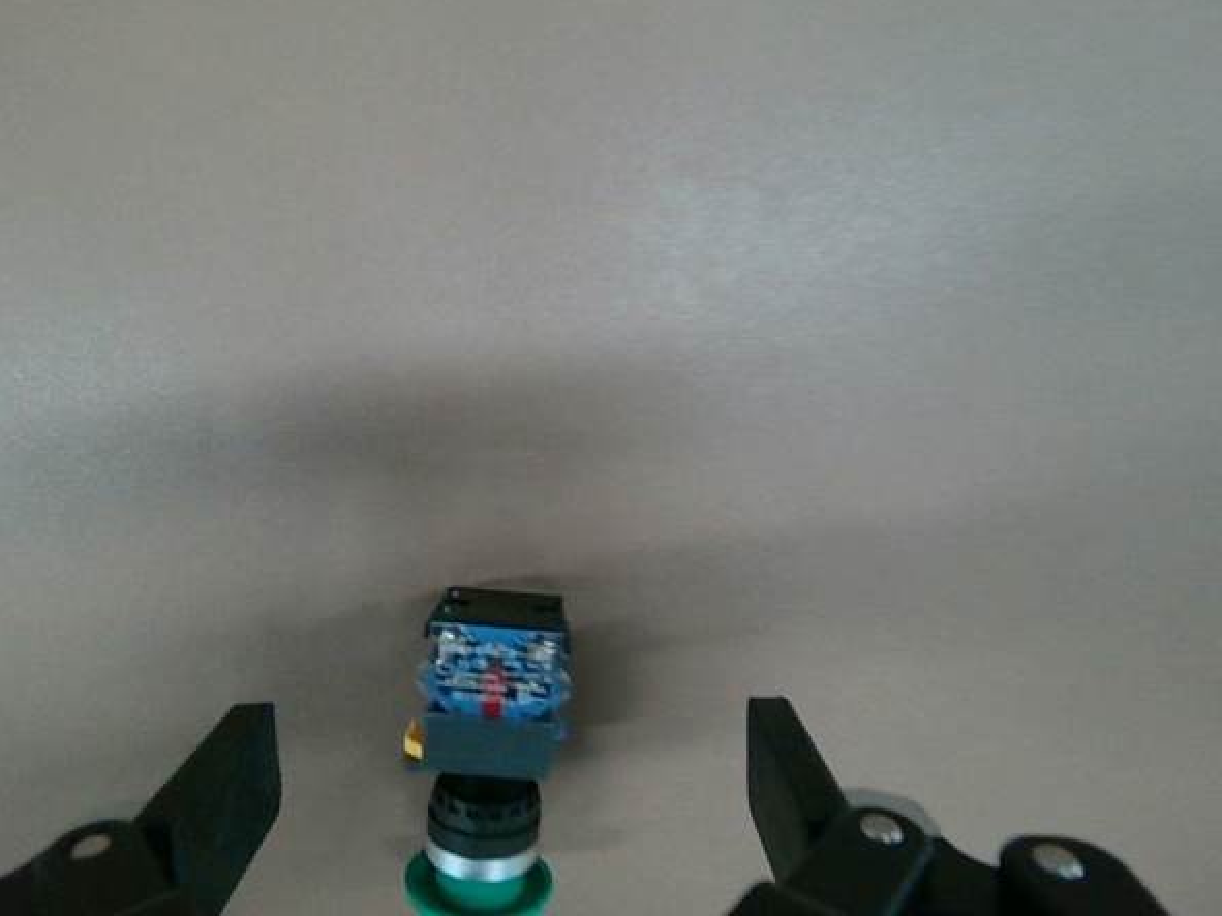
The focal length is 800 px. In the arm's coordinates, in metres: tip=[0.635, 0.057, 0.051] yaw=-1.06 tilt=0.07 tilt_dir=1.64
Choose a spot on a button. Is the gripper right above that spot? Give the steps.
Button: at (495, 691)
Spot straight below the gripper: (527, 653)
Error right in the picture ≈ -0.008 m
Error up in the picture ≈ -0.009 m
Picture right, in the arm's axes = (cos(yaw), sin(yaw)) = (cos(-1.06), sin(-1.06)) = (0.489, -0.872)
Picture up, in the arm's axes = (-sin(yaw), cos(yaw)) = (0.872, 0.489)
Move = error right × picture right + error up × picture up = -0.008 × (0.489, -0.872) + (-0.009) × (0.872, 0.489) = (-0.012, 0.003) m
Goal = tip + move = (0.635, 0.057) + (-0.012, 0.003) = (0.623, 0.060) m
Length of the move = √((-0.012)² + 0.003²) = 0.012 m
Lined up (within 0.02 m)? 0.012 < 0.02, so yes
